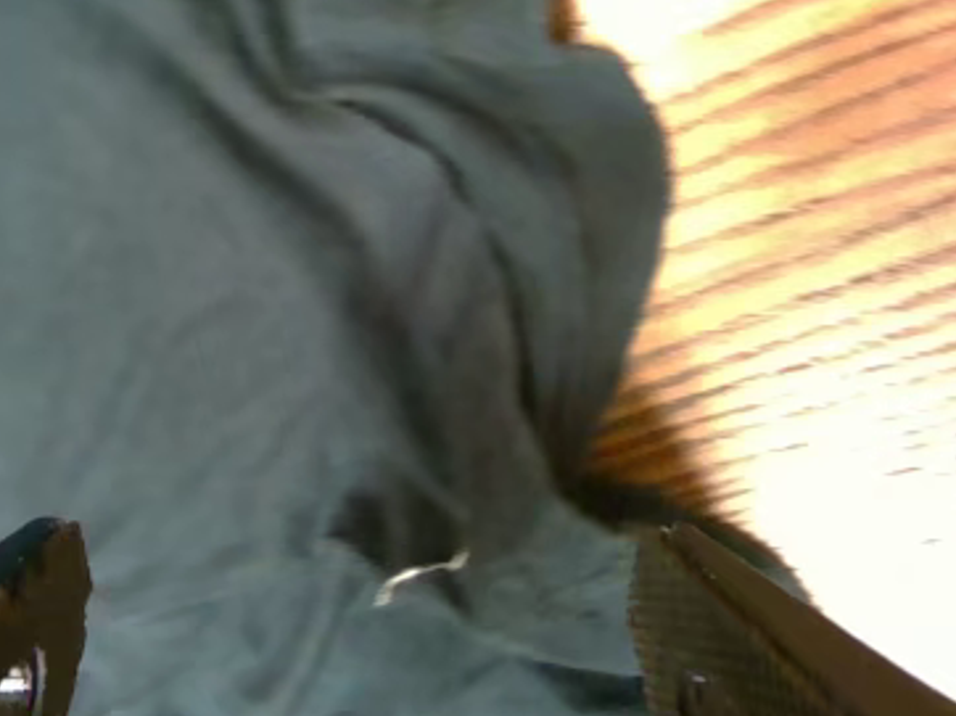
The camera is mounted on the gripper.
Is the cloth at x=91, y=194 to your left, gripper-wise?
yes
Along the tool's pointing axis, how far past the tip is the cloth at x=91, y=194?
roughly 9 centimeters
